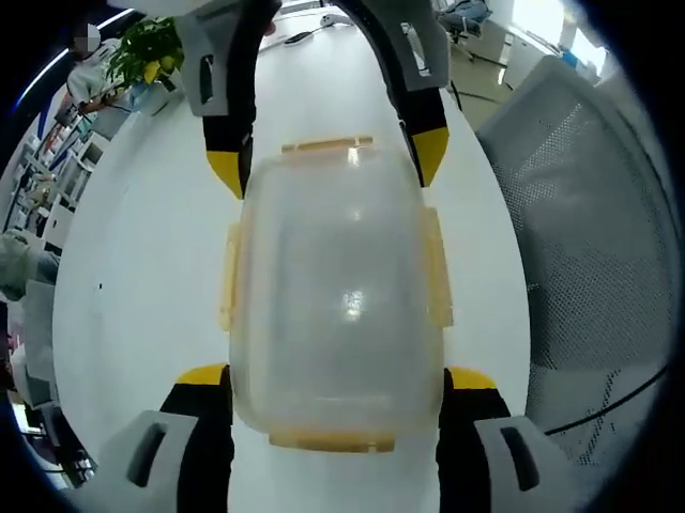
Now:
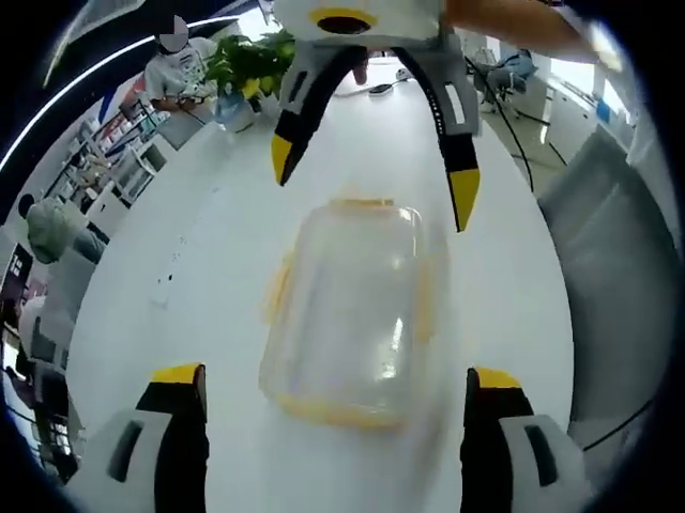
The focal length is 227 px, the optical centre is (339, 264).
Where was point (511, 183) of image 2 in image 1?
hidden
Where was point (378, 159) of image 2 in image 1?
[271, 114]
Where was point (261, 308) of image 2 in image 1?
[161, 307]
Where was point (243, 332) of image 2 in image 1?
[153, 334]
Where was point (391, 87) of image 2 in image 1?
[310, 34]
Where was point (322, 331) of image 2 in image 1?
[207, 326]
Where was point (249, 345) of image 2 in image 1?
[159, 346]
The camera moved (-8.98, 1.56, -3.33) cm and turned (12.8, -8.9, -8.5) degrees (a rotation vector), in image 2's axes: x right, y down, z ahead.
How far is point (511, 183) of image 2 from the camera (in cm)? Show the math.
Match in image 1: hidden, so can't triangulate
Depth ~ 27.5 cm
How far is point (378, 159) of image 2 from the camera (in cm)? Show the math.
Match in image 1: (271, 114)
Lens distortion: too large to triangulate
Depth ~ 35.0 cm
